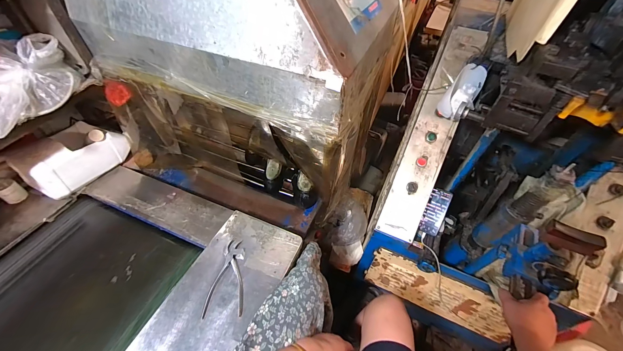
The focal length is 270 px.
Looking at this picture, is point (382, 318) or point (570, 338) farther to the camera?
point (570, 338)

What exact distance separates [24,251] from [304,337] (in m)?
0.761

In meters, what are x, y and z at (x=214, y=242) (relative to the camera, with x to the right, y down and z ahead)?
(-0.257, 0.177, 0.708)

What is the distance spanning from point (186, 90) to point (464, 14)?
1.048 meters

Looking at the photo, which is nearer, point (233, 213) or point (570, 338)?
point (233, 213)

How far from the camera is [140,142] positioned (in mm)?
917

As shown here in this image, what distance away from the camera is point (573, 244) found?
1.627 ft

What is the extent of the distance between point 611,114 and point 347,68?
588 millimetres

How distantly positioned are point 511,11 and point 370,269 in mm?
1064

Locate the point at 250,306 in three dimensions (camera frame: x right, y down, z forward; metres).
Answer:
(-0.140, 0.301, 0.616)

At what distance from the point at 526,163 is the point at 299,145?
0.845 meters

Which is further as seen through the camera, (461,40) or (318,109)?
(461,40)

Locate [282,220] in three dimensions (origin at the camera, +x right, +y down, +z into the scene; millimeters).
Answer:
(-95, 149, 880)

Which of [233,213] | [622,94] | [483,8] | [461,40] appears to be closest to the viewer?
[622,94]

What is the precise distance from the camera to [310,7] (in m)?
0.470

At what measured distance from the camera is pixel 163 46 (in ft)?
1.985

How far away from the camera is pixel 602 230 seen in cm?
76.7

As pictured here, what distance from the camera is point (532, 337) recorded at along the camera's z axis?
47.1 cm

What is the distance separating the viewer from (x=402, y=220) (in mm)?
893

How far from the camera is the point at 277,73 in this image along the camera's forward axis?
53.4 cm

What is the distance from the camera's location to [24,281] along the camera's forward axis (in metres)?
0.657

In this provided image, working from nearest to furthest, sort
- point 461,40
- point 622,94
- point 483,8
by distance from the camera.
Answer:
1. point 622,94
2. point 461,40
3. point 483,8

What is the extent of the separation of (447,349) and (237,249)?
3.574 ft
